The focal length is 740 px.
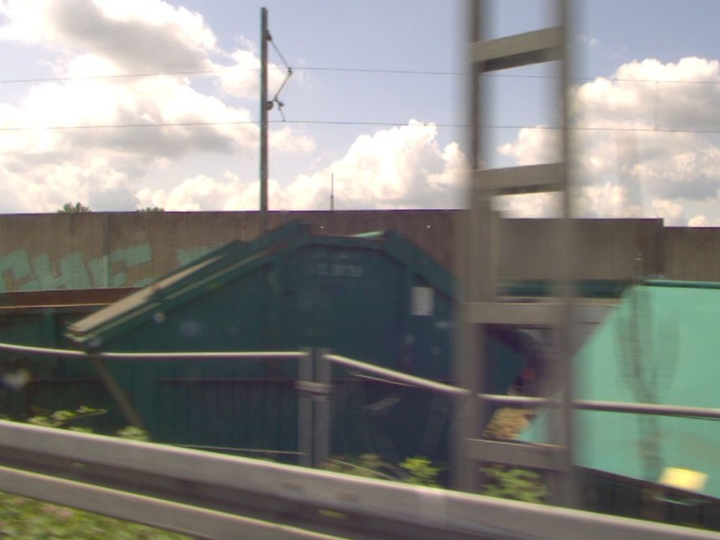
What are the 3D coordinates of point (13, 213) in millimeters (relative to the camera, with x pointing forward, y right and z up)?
(25538, -11767, 1835)

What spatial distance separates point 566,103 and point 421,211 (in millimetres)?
21205

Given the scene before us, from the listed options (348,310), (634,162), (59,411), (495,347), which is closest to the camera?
(495,347)

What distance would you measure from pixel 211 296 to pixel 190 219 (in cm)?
1999

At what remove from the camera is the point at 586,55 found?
6.86ft

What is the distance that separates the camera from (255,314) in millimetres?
5046

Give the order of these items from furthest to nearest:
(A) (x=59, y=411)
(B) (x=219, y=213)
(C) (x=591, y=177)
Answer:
(B) (x=219, y=213)
(A) (x=59, y=411)
(C) (x=591, y=177)

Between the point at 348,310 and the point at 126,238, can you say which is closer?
the point at 348,310

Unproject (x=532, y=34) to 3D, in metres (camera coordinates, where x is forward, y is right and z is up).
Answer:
(2.16, 0.51, 0.67)

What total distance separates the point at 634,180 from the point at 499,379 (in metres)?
3.07

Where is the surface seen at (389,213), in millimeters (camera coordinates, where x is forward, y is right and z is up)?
(23381, 979, 1724)

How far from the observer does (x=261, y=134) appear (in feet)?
53.1

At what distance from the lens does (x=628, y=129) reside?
9.90 feet

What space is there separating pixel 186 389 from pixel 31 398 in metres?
2.76

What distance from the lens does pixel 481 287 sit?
7.45 feet

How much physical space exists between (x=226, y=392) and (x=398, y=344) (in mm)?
1350

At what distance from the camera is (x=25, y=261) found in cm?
2545

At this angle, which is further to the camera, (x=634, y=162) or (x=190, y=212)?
(x=190, y=212)

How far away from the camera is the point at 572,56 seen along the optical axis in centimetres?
211

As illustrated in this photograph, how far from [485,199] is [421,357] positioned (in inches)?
135

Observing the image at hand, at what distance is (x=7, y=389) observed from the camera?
6.79 m

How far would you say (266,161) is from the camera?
16335 mm

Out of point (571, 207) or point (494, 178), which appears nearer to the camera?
point (571, 207)
